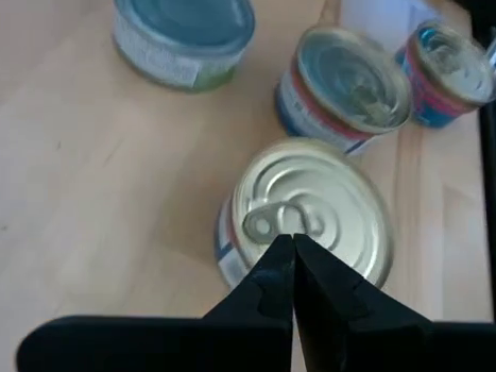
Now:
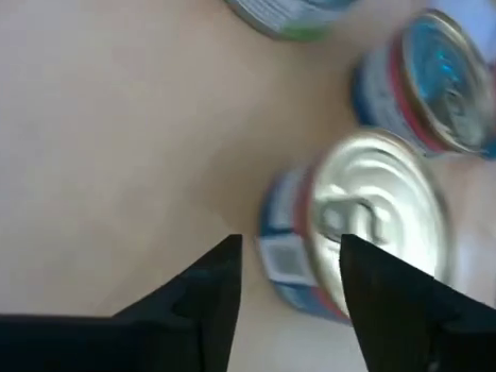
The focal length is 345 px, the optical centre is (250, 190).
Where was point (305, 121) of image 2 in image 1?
[240, 150]
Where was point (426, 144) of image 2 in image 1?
[348, 135]
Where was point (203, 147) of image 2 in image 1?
[151, 199]
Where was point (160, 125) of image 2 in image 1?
[110, 193]
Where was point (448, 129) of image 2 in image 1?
[364, 117]
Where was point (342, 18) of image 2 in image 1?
[254, 54]
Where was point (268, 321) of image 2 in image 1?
hidden
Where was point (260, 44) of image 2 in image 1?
[183, 100]
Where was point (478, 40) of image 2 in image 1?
[395, 27]
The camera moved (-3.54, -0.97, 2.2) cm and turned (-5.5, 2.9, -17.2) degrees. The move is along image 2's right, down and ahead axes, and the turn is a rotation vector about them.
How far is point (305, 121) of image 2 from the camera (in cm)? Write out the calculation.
In image 1: (240, 150)
Lens distortion: small
With the camera's turn undone = (240, 150) rotated by (5.5, -2.9, 17.2) degrees = (240, 113)
Disparity in x = 240 − 305 = -65 px
Pixels from centre = 240 − 250 = -10 px
Depth = (focal length × move right − pixels from centre × move ahead) ÷ disparity = (345 × (-3.54) − (-10) × 2.2) ÷ (-65) = (-1221.3 − (-22)) ÷ (-65) = -1199.3 ÷ (-65) = 18.5 cm
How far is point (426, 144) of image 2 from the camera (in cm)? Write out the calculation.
In image 1: (348, 135)
Lens distortion: small
With the camera's turn undone = (348, 135) rotated by (5.5, -2.9, 17.2) degrees = (348, 131)
Disparity in x = 348 − 426 = -78 px
Pixels from centre = 348 − 250 = 98 px
Depth = (focal length × move right − pixels from centre × move ahead) ÷ disparity = (345 × (-3.54) − 98 × 2.2) ÷ (-78) = (-1221.3 − 215.6) ÷ (-78) = -1436.9 ÷ (-78) = 18.4 cm
